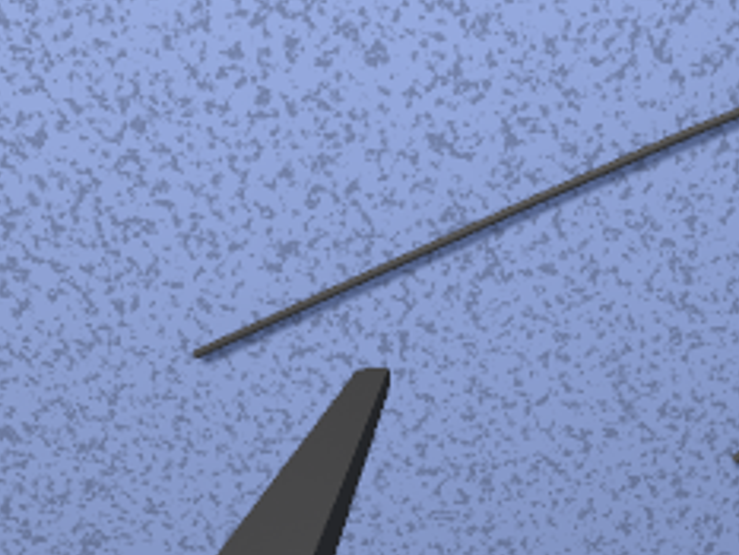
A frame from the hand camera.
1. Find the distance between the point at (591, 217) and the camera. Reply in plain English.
About 23.8 cm.
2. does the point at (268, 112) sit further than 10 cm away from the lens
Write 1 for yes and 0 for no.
1
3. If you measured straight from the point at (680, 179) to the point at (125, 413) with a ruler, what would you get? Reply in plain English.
approx 23.8 cm
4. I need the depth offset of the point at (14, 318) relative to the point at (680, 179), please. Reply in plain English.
The point at (14, 318) is 7.1 cm farther back.
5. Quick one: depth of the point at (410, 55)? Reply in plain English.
It's 22.8 cm away.
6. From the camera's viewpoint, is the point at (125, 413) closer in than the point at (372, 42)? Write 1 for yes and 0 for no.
0
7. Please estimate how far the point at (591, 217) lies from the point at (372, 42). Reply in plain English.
~10.2 cm
